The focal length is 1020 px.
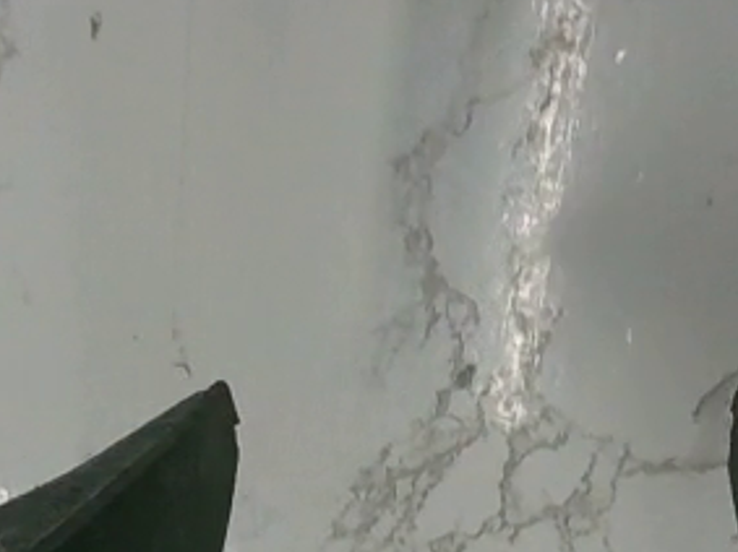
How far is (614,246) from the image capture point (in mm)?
190

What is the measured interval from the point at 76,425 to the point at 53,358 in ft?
0.06

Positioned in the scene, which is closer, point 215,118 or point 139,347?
point 215,118

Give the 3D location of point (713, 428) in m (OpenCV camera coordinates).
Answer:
(0.066, 0.029, 0.188)

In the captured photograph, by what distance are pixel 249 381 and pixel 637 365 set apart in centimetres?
9.4

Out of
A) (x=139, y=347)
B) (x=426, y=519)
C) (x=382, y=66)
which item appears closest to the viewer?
(x=382, y=66)

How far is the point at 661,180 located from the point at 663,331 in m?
0.03

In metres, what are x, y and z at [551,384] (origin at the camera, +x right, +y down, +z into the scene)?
(0.037, 0.022, 0.203)

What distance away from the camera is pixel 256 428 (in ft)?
0.81

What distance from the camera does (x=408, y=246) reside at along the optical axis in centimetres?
21.3

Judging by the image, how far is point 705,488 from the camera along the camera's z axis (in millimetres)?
192

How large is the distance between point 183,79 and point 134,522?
0.14 meters

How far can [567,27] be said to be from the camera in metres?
0.18

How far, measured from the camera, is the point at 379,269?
218 mm

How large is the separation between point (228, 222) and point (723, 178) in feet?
0.37

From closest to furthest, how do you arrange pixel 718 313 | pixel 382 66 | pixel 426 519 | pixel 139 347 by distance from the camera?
1. pixel 718 313
2. pixel 382 66
3. pixel 426 519
4. pixel 139 347

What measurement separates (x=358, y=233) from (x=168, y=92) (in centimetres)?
5.6

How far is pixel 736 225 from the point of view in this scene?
0.581 feet

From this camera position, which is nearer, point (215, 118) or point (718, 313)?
point (718, 313)

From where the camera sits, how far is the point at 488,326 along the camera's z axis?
0.682 ft

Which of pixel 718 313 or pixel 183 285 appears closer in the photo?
pixel 718 313

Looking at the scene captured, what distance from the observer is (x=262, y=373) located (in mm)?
241

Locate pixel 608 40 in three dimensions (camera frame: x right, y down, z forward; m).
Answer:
(0.044, -0.043, 0.182)
